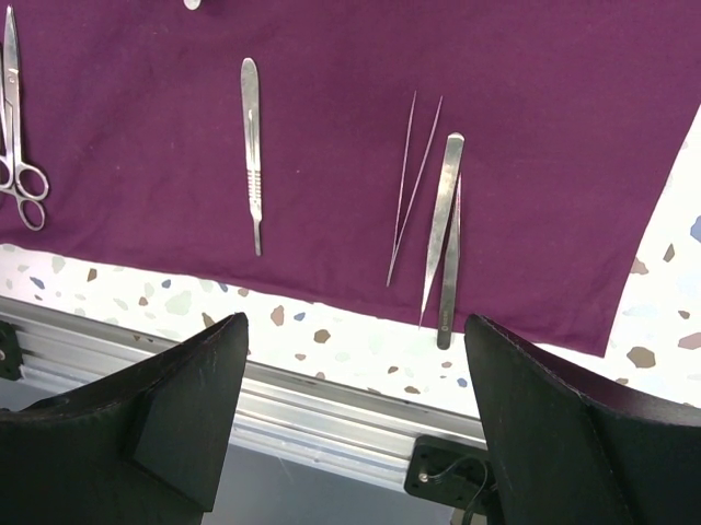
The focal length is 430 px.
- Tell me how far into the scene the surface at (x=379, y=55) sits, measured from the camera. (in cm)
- 25.2 cm
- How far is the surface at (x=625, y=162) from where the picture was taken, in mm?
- 249 mm
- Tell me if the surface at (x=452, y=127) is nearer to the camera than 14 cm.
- No
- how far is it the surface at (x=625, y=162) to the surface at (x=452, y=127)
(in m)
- 0.103 m
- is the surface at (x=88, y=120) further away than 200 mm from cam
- Yes
